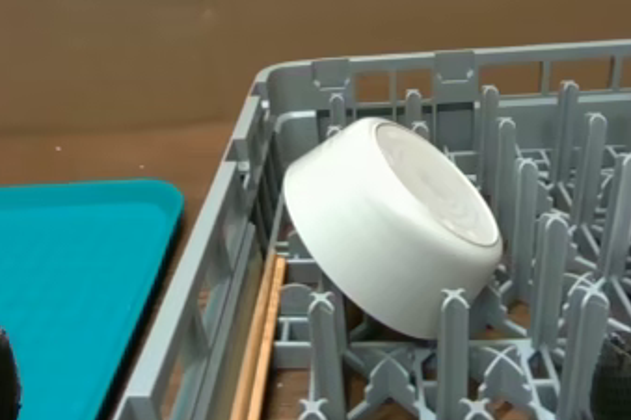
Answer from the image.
Q1. how far ahead of the gripper tips is the grey dish rack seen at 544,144 along its axis
A1. Approximately 13.9 inches

Q2. teleop check: sideways distance from claw to the white bowl seen at 391,218?
A2. 1.5 inches to the right

Q3. Would moving the gripper 3 inches in its pointing direction leave it still before the white bowl seen at 391,218? Reply YES or NO.
A3. YES

Q4. The grey dish rack, relative to the gripper: left side or right side?
A4. Right

